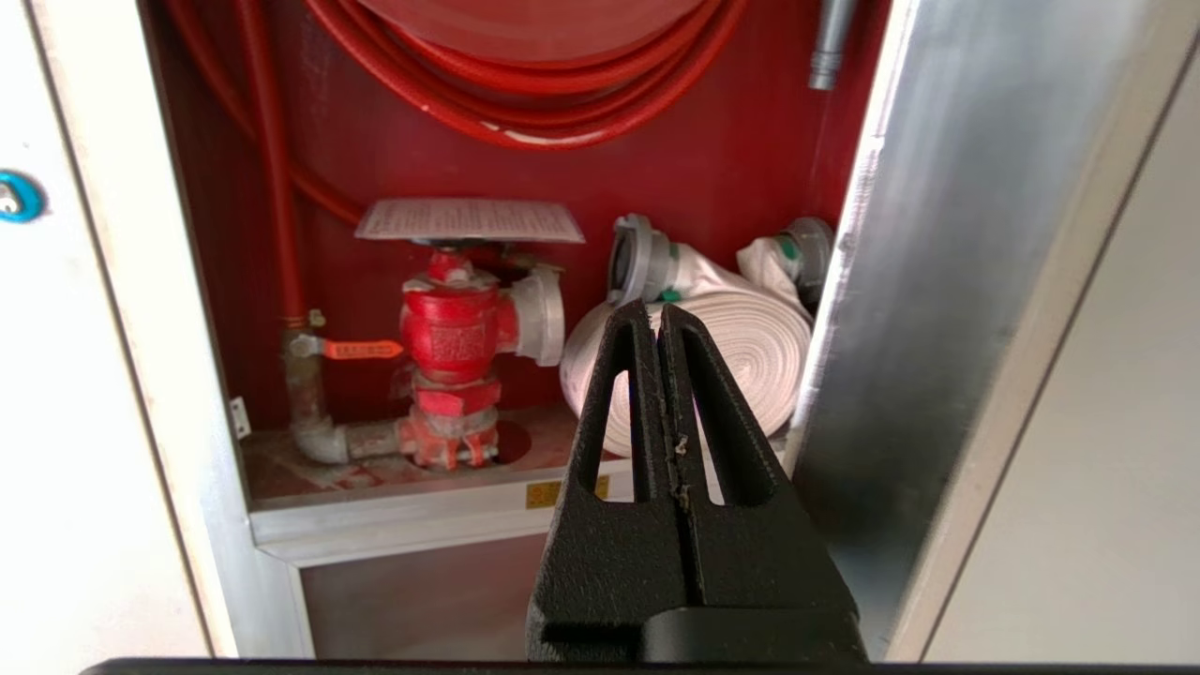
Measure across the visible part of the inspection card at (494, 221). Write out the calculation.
True size ≈ 20.4 cm
Endpoints: (359, 221), (575, 221)
Size in pixels = 575 − 359 = 216 px
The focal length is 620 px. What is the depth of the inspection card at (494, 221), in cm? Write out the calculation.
Depth = focal length × true size / size in pixels = 620 × 20.4 / 216 = 58.6 cm
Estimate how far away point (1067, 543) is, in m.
0.56
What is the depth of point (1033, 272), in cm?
51.3
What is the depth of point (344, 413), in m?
0.72
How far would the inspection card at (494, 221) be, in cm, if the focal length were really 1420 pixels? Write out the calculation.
Depth = focal length × true size / size in pixels = 1420 × 20.4 / 216 = 134.1 cm
